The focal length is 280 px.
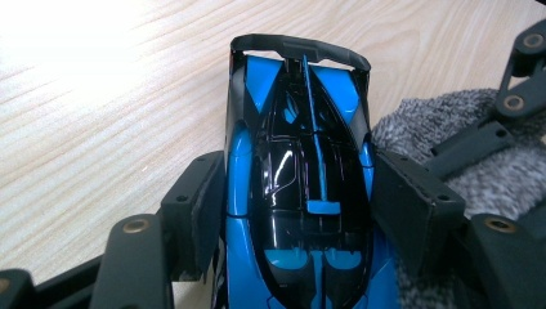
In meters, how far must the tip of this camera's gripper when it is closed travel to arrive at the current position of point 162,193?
0.057

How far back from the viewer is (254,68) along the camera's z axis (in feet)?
0.366

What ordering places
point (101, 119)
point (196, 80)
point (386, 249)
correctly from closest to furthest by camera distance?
point (386, 249) → point (101, 119) → point (196, 80)

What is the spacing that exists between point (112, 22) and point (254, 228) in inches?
6.31

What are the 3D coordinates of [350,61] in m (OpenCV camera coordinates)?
(0.037, -0.044, 0.132)

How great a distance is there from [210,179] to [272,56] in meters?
0.069

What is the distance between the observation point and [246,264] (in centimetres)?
7.8

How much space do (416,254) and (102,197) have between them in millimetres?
114

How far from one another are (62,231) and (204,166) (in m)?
0.066

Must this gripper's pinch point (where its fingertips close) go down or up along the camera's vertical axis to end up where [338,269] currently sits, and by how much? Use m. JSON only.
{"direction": "down", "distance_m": 0.026}

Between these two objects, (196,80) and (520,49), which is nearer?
(520,49)

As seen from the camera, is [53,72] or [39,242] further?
[53,72]

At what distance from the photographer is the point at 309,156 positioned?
0.091 metres

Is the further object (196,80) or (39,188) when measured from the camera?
(196,80)

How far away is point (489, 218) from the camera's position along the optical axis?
0.064m

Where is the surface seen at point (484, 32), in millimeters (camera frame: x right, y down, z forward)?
(190, -109, 249)

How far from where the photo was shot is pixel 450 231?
0.214 feet

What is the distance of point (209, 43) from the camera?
0.173 m

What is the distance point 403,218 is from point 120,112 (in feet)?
0.428

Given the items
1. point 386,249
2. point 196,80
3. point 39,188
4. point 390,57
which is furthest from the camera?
point 390,57

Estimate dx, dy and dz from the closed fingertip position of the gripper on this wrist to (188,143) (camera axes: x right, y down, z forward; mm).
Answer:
(-50, -13, 20)

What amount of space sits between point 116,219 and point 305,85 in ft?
0.299

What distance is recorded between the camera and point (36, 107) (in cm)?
12.8

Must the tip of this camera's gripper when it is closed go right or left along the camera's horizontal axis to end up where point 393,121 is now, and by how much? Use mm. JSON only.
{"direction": "right", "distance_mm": 39}

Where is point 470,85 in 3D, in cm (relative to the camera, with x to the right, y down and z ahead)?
(14.4, -5.1, 20.3)

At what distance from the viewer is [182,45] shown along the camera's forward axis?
0.548 ft

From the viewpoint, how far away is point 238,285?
0.076 metres
